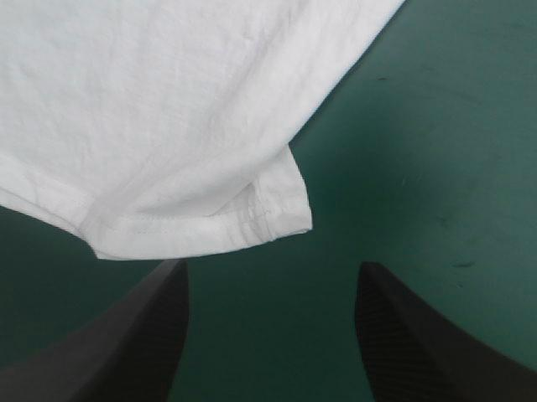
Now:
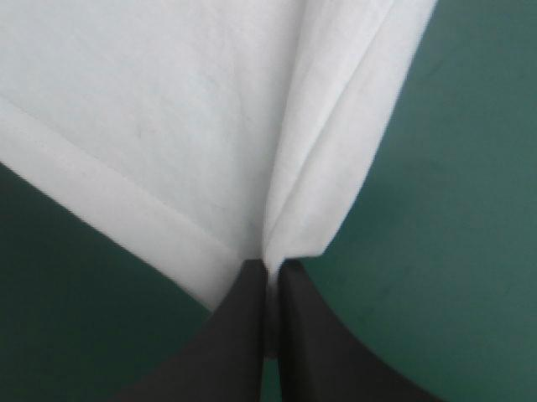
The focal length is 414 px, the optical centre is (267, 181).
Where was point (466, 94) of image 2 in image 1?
out of view
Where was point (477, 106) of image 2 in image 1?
out of view
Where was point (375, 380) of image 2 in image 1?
on the gripper
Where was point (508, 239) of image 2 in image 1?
out of view
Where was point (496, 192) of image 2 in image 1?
out of view
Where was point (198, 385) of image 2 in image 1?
on the gripper
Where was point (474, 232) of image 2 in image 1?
out of view
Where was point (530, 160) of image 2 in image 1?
out of view
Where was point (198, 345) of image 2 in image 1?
on the gripper
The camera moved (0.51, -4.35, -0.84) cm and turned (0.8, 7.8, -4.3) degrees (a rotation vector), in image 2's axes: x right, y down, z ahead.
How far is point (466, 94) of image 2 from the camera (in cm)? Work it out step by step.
Match in image 1: out of view, so can't triangulate
Depth ≈ 18.6 cm
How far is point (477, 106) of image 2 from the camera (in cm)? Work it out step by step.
Match in image 1: out of view, so can't triangulate
Depth ≈ 18.7 cm
